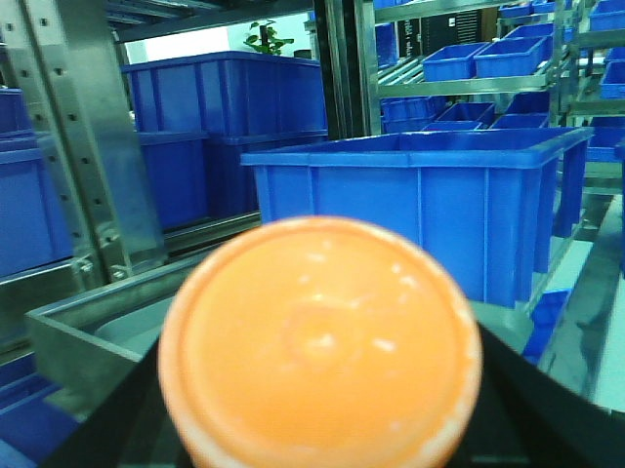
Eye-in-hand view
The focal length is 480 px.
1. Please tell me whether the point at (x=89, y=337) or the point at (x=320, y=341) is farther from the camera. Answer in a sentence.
I think the point at (x=89, y=337).
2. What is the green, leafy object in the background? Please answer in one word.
Plant
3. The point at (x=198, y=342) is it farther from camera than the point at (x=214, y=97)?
no
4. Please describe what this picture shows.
A blurry, rounded orange object appears close to the camera, with blue plastic bins on metal shelving behind it.
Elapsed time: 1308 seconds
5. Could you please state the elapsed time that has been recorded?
The elapsed time is 1308 seconds.
